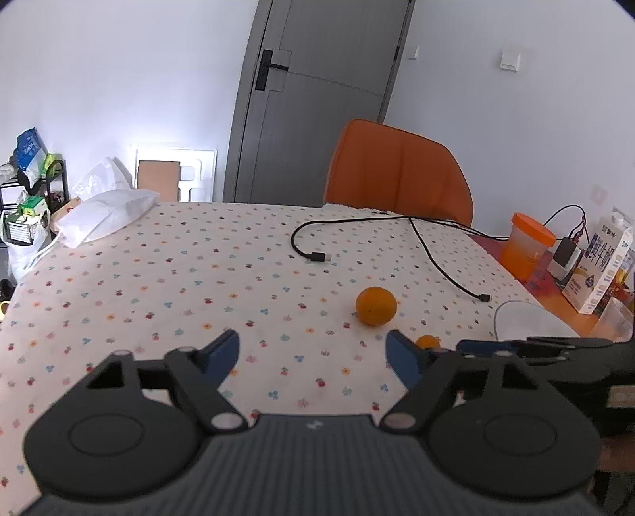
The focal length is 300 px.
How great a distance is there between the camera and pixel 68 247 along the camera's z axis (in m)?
0.26

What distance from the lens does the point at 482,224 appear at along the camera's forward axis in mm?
1034

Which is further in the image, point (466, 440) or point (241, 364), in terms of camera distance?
point (241, 364)

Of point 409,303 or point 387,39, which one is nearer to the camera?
point 409,303

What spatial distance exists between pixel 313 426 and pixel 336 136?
176.3 cm

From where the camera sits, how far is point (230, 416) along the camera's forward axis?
0.06 meters

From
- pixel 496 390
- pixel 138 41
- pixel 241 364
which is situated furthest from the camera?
pixel 138 41

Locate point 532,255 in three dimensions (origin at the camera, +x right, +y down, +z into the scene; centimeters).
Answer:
(40.5, -1.8, 43.8)

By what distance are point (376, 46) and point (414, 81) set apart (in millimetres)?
329

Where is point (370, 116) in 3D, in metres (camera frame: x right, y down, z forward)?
(0.344, -0.902, 1.611)

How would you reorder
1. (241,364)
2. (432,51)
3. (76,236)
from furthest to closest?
(432,51)
(76,236)
(241,364)

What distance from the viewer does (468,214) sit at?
2.532ft

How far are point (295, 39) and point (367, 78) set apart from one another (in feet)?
1.58

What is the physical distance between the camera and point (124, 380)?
0.07 m

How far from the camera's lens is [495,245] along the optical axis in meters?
0.58

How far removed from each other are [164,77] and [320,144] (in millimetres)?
975

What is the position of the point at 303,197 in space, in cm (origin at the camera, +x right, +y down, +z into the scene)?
(-6.5, -41.3, 179.1)

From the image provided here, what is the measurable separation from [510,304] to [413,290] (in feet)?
0.41

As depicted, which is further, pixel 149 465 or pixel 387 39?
pixel 387 39

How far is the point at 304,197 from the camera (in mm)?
1798

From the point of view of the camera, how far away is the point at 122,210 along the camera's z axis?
1.005ft

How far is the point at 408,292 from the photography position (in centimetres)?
34.0

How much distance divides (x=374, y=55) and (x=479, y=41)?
67.7 centimetres
